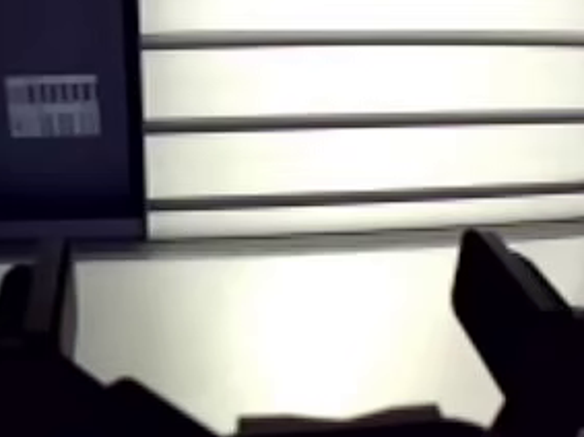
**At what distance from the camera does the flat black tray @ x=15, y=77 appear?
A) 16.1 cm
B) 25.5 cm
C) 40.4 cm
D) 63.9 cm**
C)

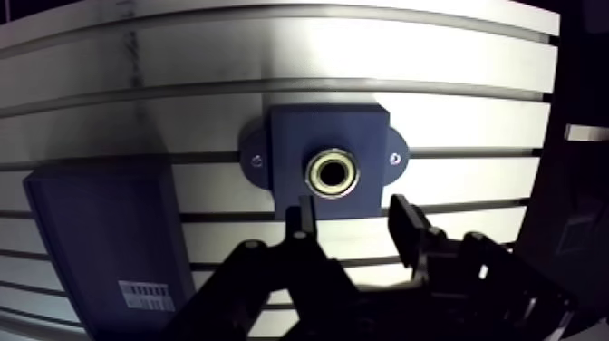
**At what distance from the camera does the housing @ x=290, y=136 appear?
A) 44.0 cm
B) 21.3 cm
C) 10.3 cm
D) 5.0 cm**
B)

